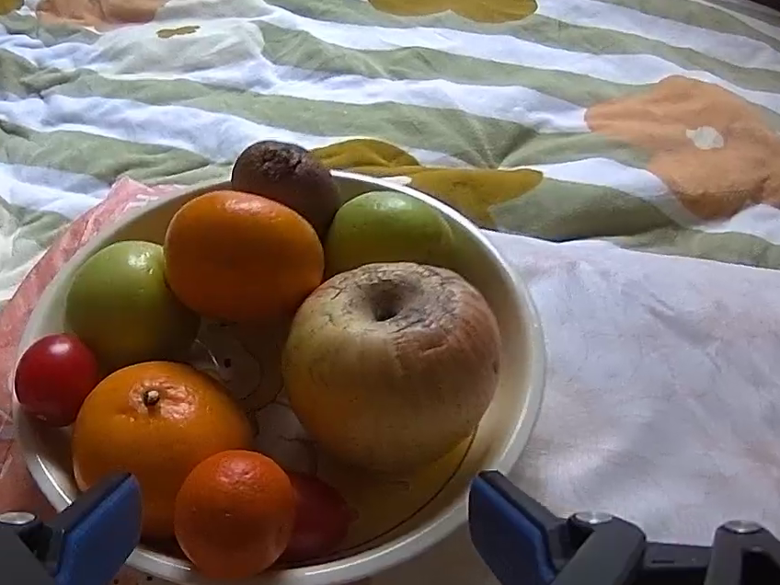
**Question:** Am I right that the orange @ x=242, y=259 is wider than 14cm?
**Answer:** No

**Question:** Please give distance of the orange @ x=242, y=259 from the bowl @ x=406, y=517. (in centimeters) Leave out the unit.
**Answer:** 10.4

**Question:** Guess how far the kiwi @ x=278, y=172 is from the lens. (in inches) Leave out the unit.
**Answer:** 10.7

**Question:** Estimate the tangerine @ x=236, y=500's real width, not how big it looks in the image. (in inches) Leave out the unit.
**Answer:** 1.4

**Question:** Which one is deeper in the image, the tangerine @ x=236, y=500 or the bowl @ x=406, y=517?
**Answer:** bowl

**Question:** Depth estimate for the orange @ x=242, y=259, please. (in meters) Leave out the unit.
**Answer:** 0.236

